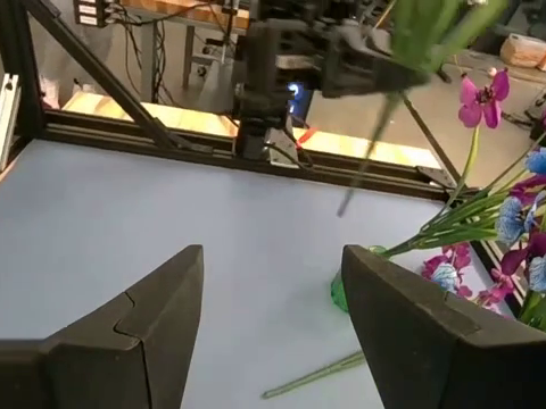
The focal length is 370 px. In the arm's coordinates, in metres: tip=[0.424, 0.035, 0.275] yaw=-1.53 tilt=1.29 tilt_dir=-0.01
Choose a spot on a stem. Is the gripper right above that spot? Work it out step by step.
Stem: pixel (354, 359)
Where the gripper would land: below the picture
Offset right in the picture ≈ 0.149 m
Offset up in the picture ≈ 0.136 m
Picture right, in the arm's axes = (cos(yaw), sin(yaw)) = (cos(-1.53), sin(-1.53)) = (0.041, -0.999)
Picture up, in the arm's axes = (-sin(yaw), cos(yaw)) = (0.999, 0.041)
Move = offset right · picture right + offset up · picture up = 0.149 · (0.041, -0.999) + 0.136 · (0.999, 0.041) = (0.142, -0.143) m
Goal = tip + move = (0.424, 0.035) + (0.142, -0.143) = (0.566, -0.108) m
Length of the move = √(0.142² + (-0.143)²) = 0.202 m
Lined up (within 0.02 m)? 0.202 ≥ 0.02, so no
